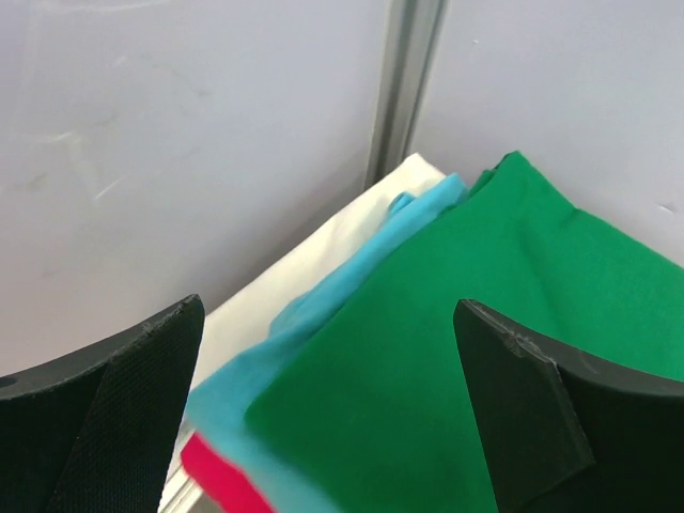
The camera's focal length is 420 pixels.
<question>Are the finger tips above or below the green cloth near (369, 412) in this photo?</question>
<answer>above</answer>
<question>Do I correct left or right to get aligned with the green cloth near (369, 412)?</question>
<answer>right</answer>
